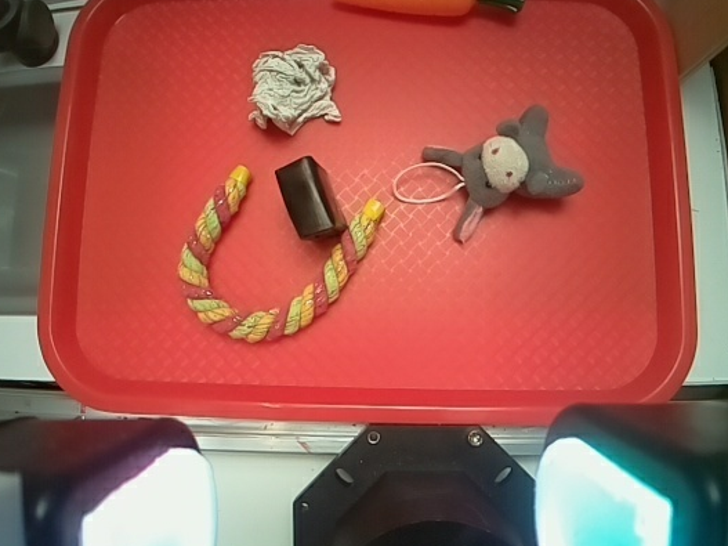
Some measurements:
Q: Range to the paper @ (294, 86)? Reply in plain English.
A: Close to 28.2 cm.
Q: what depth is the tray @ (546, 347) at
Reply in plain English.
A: It's about 28.3 cm away.
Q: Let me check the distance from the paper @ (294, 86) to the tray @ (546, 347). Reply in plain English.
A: About 22.5 cm apart.
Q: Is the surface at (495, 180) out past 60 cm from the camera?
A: no
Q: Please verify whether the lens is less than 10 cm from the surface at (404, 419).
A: no
